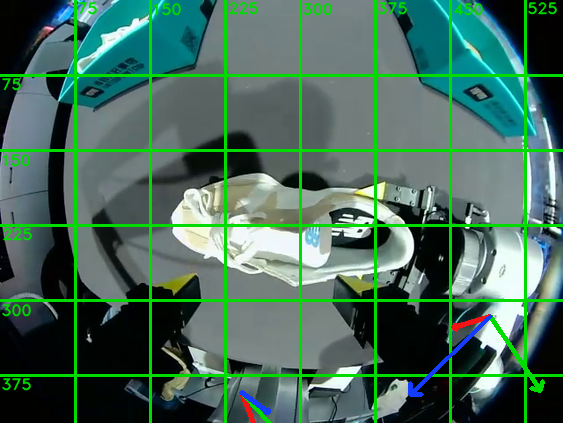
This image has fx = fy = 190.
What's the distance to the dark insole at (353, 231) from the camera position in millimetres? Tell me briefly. The depth is 211 millimeters.
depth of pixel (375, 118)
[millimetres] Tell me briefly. Its depth is about 218 millimeters.
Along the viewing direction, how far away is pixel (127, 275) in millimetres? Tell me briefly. That's 327 millimeters.
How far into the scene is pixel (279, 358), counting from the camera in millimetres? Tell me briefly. Somewhere near 316 millimeters.
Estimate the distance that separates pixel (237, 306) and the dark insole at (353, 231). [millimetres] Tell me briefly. 234 millimeters
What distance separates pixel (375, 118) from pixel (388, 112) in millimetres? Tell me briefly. About 29 millimeters, straight-line.
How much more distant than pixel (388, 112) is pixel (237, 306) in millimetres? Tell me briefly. Approximately 84 millimeters.
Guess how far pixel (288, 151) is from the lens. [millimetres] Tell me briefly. Approximately 242 millimeters.
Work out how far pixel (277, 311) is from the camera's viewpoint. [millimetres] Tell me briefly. Pixel (277, 311) sits about 290 millimeters away.
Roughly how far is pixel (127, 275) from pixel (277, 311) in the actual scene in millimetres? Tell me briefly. Roughly 364 millimeters.
